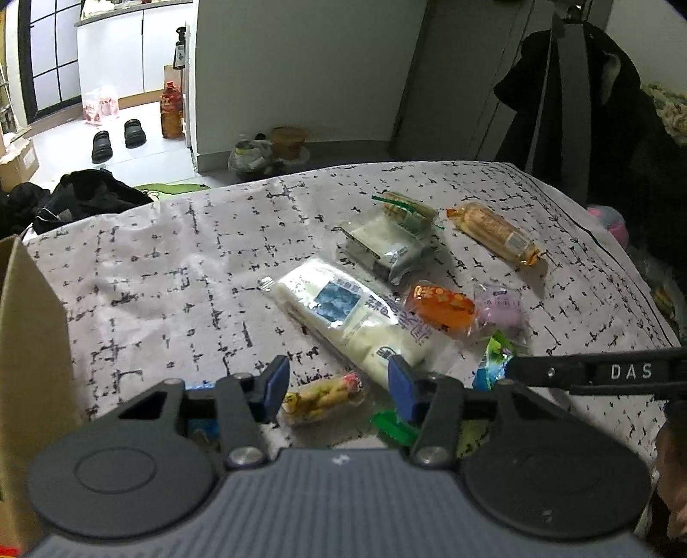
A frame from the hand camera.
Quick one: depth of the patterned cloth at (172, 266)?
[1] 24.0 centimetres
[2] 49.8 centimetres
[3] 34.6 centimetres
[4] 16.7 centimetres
[1]
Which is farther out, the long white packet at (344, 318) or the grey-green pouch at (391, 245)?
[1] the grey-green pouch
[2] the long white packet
[1]
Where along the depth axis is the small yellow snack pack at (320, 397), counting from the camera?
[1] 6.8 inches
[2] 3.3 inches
[1]
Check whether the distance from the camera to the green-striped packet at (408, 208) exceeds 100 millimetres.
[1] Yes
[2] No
[1]
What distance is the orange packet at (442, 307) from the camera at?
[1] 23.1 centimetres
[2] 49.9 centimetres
[1]
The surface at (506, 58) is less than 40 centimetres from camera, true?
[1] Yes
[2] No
[2]
